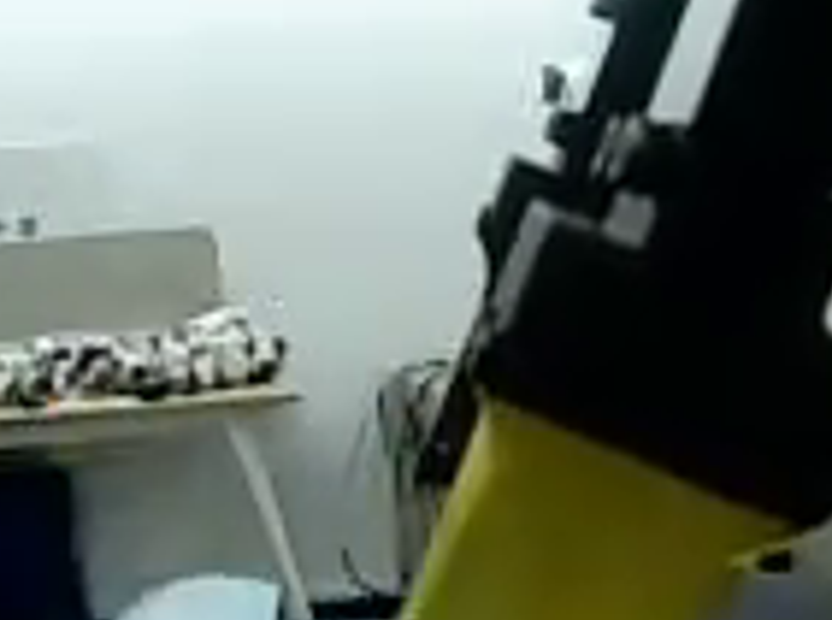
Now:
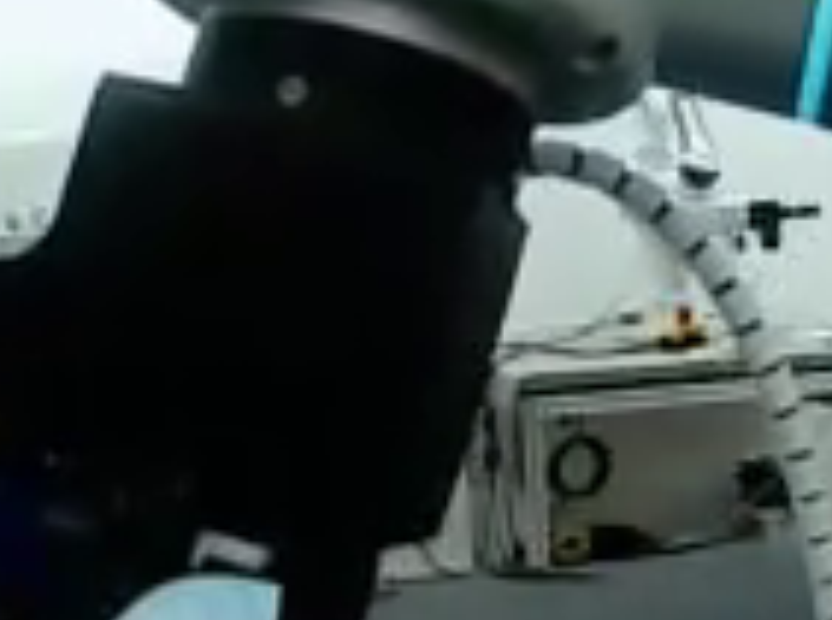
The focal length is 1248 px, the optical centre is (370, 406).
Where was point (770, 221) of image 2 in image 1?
hidden
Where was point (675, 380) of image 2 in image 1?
hidden
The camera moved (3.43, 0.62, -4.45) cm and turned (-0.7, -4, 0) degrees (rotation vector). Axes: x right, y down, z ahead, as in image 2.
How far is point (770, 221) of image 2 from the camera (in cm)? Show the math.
In image 1: hidden, so can't triangulate
Depth ≈ 267.8 cm
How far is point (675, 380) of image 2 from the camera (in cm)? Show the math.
In image 1: hidden, so can't triangulate
Depth ≈ 230.4 cm
